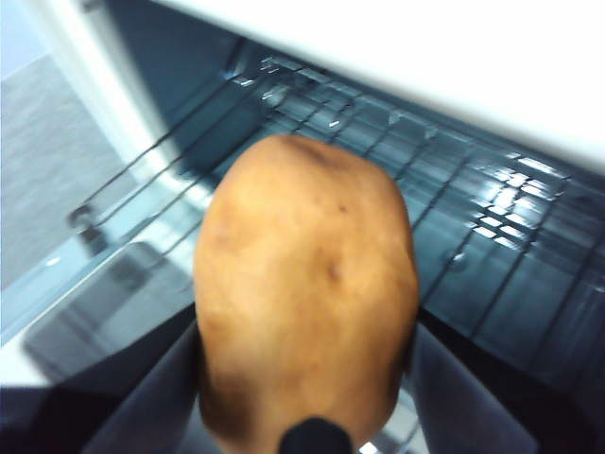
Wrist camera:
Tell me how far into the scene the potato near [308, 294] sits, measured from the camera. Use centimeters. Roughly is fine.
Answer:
approximately 9 centimeters
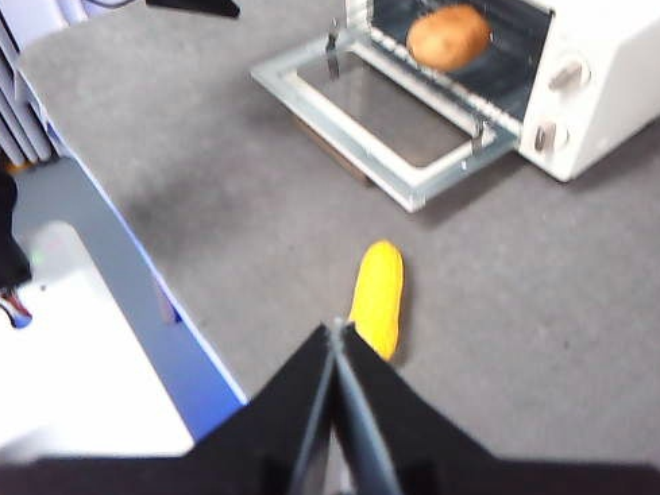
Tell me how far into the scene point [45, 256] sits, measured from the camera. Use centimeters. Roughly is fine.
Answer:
approximately 62 centimeters
